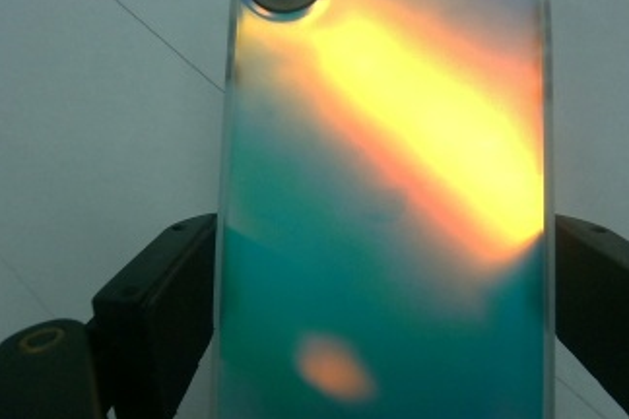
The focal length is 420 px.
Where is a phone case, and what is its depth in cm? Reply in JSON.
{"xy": [387, 227], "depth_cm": 8.3}
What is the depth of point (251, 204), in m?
0.085
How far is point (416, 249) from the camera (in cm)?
8.3
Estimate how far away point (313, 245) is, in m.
0.084
